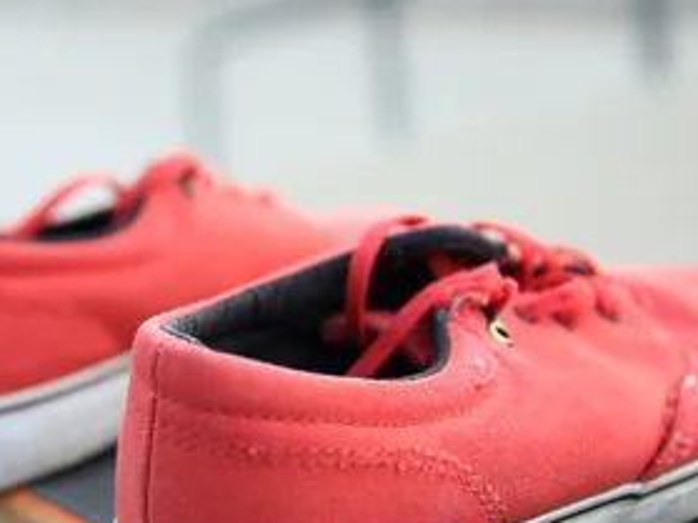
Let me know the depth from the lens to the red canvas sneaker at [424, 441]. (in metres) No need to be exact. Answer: I'd estimate 0.65 metres.
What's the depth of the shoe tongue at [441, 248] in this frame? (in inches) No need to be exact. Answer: I'd estimate 29 inches.
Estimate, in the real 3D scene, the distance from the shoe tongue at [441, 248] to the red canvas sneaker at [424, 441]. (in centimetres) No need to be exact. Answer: Somewhere around 11 centimetres.
